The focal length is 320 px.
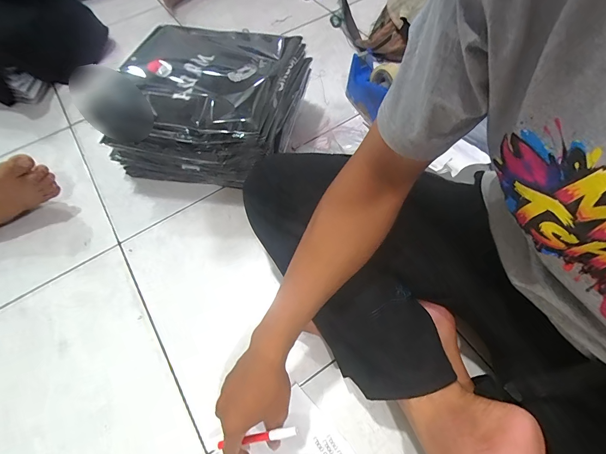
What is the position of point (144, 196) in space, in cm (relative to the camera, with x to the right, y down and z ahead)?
(-33.1, -6.3, 67.5)

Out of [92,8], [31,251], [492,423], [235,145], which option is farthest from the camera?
[92,8]

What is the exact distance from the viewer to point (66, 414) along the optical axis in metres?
0.468

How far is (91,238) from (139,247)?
0.107 m

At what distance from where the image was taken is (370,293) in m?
0.419

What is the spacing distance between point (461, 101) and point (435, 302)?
0.916 feet

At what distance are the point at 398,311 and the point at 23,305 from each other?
0.627m

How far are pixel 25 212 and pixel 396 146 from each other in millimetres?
746

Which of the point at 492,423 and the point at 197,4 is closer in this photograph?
the point at 492,423

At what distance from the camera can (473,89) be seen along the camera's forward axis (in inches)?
10.05

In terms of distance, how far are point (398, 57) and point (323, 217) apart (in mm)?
657

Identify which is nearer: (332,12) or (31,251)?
(31,251)

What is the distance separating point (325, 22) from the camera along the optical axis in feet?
3.159

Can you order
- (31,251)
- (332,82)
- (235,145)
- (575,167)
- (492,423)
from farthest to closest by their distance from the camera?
1. (332,82)
2. (31,251)
3. (235,145)
4. (492,423)
5. (575,167)

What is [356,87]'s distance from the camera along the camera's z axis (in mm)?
747

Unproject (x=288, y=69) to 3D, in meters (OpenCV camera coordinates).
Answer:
(-0.026, -0.280, 0.574)

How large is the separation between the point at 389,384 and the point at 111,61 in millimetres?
1123

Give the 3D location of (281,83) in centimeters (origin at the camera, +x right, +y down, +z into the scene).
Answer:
(-3.7, -24.7, 55.5)

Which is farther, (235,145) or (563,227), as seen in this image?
(235,145)

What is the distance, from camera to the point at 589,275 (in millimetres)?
256

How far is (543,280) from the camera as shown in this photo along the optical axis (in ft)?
1.016

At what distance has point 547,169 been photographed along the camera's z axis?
0.240 m

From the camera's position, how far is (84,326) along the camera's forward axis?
0.535 m
